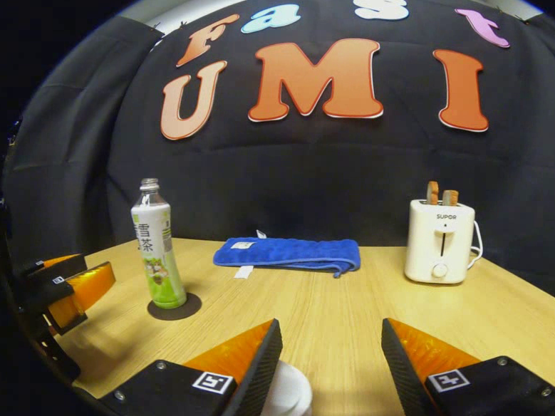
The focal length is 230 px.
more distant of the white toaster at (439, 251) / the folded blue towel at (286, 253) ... The folded blue towel
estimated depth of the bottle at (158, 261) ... 287 millimeters
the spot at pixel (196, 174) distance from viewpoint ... 735 millimeters
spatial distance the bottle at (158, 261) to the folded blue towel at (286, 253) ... 292 millimeters
